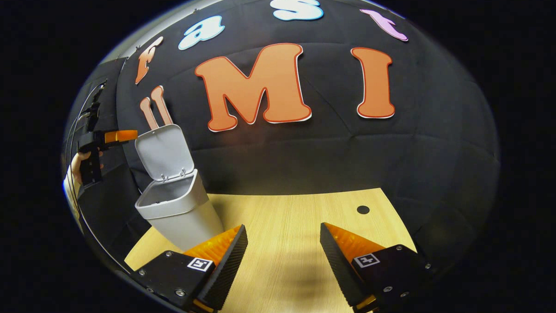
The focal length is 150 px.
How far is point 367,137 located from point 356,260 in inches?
19.24

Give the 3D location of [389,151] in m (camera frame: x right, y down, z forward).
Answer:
(0.430, -0.030, 0.458)

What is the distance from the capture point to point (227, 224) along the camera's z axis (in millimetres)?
509

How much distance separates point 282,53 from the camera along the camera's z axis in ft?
1.10

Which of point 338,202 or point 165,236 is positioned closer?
point 165,236

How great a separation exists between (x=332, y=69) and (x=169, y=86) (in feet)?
1.96

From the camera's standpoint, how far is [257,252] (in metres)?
0.37

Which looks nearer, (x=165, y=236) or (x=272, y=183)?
(x=165, y=236)

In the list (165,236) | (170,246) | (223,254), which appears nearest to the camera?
(223,254)

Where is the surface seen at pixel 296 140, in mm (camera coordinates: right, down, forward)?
(62, -61, 491)

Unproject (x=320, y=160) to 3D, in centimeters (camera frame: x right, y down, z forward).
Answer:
(15.4, 1.4, 52.4)

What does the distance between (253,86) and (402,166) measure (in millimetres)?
685

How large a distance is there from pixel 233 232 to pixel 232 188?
1.889ft

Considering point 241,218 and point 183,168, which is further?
point 241,218

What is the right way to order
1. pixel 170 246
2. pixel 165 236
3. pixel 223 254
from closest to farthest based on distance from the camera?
pixel 223 254
pixel 165 236
pixel 170 246

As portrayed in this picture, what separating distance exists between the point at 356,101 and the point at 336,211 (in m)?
0.45

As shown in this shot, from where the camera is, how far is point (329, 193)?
0.62 meters

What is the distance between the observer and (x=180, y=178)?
1.420ft

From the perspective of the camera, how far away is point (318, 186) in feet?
1.96

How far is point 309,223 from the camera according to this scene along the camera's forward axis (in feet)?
1.56

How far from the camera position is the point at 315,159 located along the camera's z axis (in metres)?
0.52

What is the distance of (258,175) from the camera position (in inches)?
23.69

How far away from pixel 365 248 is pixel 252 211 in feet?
1.85
